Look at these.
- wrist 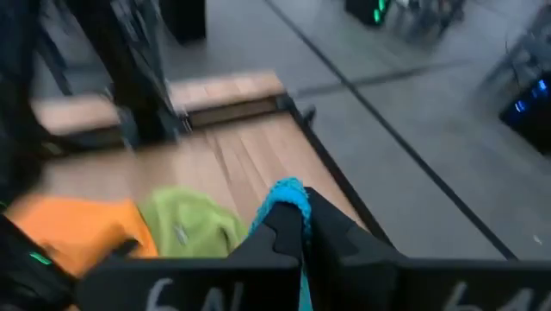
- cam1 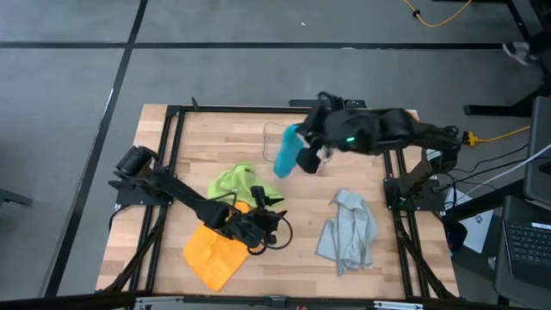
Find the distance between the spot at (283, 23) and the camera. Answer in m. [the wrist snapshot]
3.04 m.
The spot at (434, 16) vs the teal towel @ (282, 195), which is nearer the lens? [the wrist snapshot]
The teal towel @ (282, 195).
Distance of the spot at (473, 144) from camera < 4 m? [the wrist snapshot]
Yes.
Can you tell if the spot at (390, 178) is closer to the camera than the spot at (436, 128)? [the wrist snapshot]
Yes.
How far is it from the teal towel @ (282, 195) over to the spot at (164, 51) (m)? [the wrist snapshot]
2.63 m.
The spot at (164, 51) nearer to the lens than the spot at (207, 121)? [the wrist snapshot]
No.
